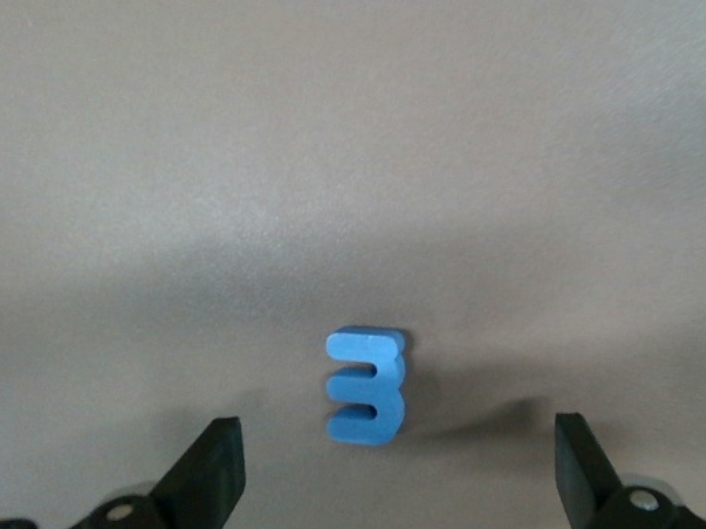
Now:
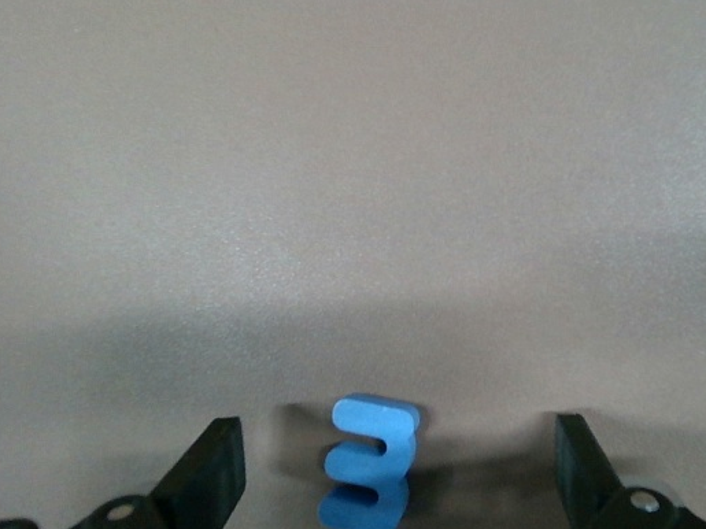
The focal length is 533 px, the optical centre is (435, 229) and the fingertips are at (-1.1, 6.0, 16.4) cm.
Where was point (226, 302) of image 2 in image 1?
[220, 261]
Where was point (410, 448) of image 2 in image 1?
[398, 368]
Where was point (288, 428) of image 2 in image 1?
[293, 360]
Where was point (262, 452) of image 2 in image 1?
[274, 385]
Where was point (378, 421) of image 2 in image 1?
[366, 348]
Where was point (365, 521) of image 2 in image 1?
[369, 432]
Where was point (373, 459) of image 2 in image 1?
[366, 381]
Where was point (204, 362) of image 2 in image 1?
[211, 317]
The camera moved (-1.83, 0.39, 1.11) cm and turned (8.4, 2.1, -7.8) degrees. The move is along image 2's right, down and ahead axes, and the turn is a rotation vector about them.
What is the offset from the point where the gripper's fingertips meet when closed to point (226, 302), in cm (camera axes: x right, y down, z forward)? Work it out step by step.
Match in image 1: (220, 261)
Lens distortion: small
With the camera's turn undone = (220, 261) rotated by (-8.4, -2.1, 7.8) degrees = (185, 309)
Parallax in x = 185 − 226 = -41 px
Pixels from centre = 185 − 435 = -250 px
Depth = (focal length × move right − pixels from centre × move ahead) ÷ parallax = (533 × (-1.83) − (-250) × 1.11) ÷ (-41) = (-975.39 − (-277.5)) ÷ (-41) = -697.89 ÷ (-41) = 17.0 cm
Right of the camera = (x − centre x) × depth ÷ focal length = (226 − 435) × 17.0 ÷ 533 = -6.7 cm
Down from the camera = (y − centre y) × depth ÷ focal length = (302 − 229) × 17.0 ÷ 533 = 2.3 cm
Offset = (right, down, depth) − fingertips = (-6.7, 2.3, 17.0) − (-1.1, 6.0, 16.4) = (-5.6, -3.7, 0.6) cm
Between the fingers? no
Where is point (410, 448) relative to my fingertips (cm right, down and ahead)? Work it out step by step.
Match in image 1: (398, 368)
Lens distortion: small
With the camera's turn undone = (398, 368) rotated by (-8.4, -2.1, 7.8) degrees = (351, 448)
Parallax in x = 351 − 410 = -59 px
Pixels from centre = 351 − 435 = -84 px
Depth = (focal length × move right − pixels from centre × move ahead) ÷ parallax = (533 × (-1.83) − (-84) × 1.11) ÷ (-59) = (-975.39 − (-93.24)) ÷ (-59) = -882.15 ÷ (-59) = 15.0 cm
Right of the camera = (x − centre x) × depth ÷ focal length = (410 − 435) × 15.0 ÷ 533 = -0.7 cm
Down from the camera = (y − centre y) × depth ÷ focal length = (448 − 229) × 15.0 ÷ 533 = 6.2 cm
Offset = (right, down, depth) − fingertips = (-0.7, 6.2, 15.0) − (-1.1, 6.0, 16.4) = (0.4, 0.2, -1.4) cm
Between the fingers? yes
